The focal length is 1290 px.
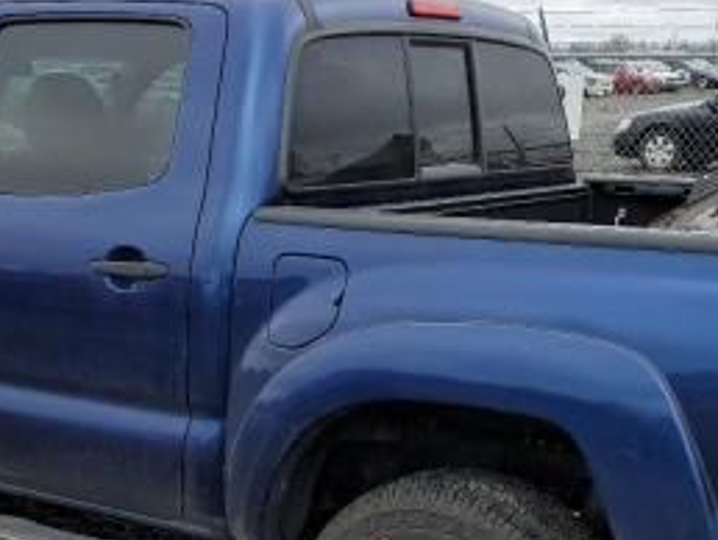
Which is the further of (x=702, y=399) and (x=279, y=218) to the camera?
(x=279, y=218)

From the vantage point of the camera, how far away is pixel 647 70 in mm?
34681

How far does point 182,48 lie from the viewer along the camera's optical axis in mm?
3220

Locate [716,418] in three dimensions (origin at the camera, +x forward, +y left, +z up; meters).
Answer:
(2.35, -0.66, -0.27)

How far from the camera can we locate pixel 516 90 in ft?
13.7

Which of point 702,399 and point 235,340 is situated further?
point 235,340

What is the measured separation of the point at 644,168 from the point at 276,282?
581 inches

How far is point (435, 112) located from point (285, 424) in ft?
4.28

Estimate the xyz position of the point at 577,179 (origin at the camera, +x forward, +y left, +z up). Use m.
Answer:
(4.55, -0.77, 0.32)

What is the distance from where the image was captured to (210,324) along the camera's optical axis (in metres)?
2.97

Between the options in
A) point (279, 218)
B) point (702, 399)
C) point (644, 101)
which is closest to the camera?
point (702, 399)

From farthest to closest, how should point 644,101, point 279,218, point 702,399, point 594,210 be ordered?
1. point 644,101
2. point 594,210
3. point 279,218
4. point 702,399

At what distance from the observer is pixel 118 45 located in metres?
3.36

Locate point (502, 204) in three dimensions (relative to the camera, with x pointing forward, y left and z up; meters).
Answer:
(3.95, -0.44, 0.20)

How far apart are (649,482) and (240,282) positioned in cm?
104

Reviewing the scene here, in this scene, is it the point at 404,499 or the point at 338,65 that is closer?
the point at 404,499

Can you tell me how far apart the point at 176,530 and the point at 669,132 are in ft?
48.7

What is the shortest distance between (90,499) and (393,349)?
3.53 ft

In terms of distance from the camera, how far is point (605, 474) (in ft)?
8.03

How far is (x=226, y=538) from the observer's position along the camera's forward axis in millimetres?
3074

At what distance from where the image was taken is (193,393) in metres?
3.03

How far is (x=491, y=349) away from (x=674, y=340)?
36cm

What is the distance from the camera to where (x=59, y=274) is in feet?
10.5
